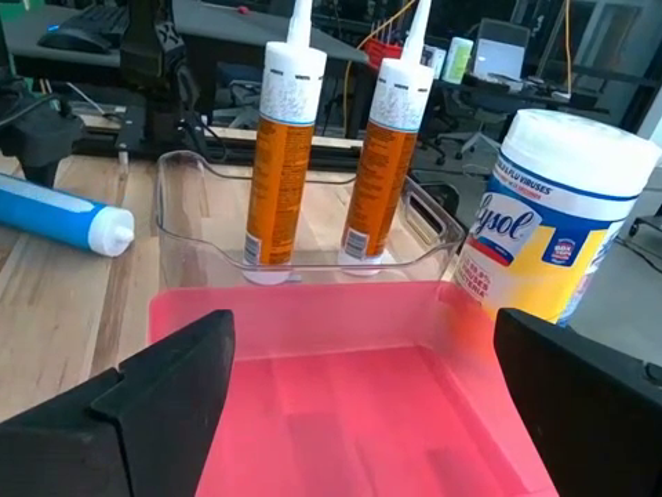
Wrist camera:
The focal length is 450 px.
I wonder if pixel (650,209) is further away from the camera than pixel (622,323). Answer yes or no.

Yes

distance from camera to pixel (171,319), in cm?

30.5 centimetres

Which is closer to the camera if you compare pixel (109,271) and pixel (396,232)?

Pixel (109,271)

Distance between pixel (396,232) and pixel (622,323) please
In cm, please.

200.2 centimetres

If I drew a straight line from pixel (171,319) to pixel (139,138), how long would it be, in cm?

43.0 centimetres

